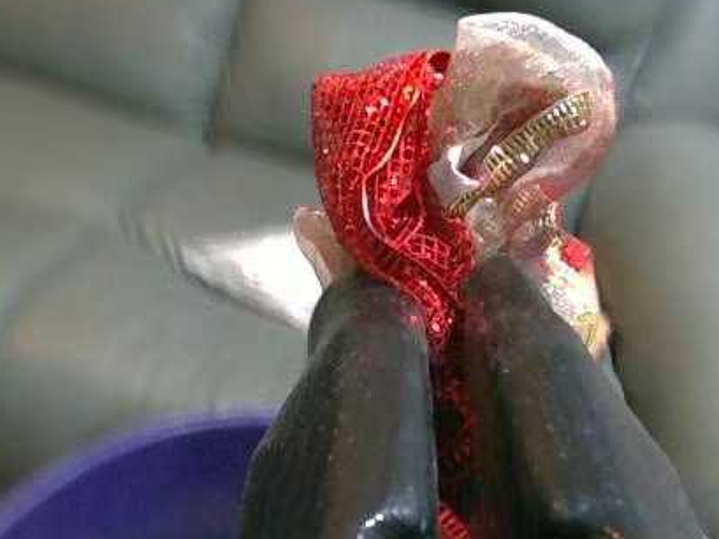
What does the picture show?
Two dark gripper fingers hold a bundle of shiny red and pale gold ribbon-like material above a grey cushioned surface, with part of a purple object at the lower left.
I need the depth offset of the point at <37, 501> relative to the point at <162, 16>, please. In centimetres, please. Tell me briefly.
Roughly -59.5 centimetres.
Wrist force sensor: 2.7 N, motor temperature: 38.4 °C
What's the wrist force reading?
The wrist force sensor reads 2.7 N.
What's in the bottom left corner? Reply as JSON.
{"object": "purple object with a curved rim"}
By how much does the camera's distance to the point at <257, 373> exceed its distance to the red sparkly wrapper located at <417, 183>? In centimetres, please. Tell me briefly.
Roughly 51.4 centimetres.
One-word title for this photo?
Ribbons
